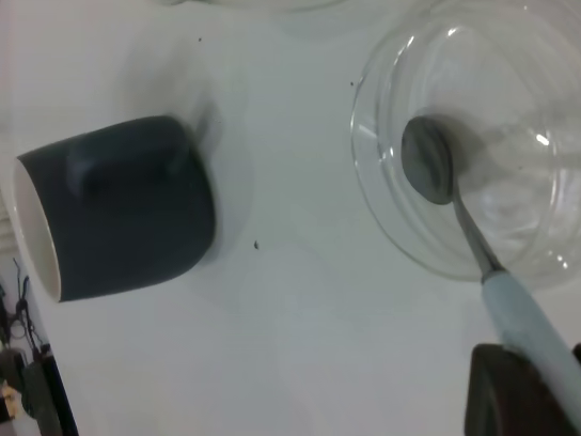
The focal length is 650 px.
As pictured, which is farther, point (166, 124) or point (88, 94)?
point (88, 94)

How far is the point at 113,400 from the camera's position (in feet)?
2.24

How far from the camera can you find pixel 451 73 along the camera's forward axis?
20.3 cm

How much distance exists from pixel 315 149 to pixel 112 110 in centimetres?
23.7

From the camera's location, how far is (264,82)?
291 millimetres

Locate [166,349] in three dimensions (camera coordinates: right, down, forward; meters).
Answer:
(-0.096, 0.102, 0.500)

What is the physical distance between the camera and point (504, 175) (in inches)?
7.73

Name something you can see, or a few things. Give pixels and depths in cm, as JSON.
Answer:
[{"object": "lid", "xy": [580, 39], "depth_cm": 16.7}]

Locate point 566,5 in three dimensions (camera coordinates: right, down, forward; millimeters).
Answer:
(70, -54, 167)

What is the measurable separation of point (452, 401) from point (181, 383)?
0.29m

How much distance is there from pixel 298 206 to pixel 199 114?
0.09 meters

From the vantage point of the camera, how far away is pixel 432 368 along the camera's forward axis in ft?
0.81

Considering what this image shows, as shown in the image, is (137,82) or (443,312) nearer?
(443,312)

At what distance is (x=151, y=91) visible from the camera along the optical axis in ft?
1.30

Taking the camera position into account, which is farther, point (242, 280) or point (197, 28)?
point (242, 280)

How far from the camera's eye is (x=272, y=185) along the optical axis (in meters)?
0.31

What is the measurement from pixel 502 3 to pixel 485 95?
2.6 centimetres

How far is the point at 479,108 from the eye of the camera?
0.649 ft
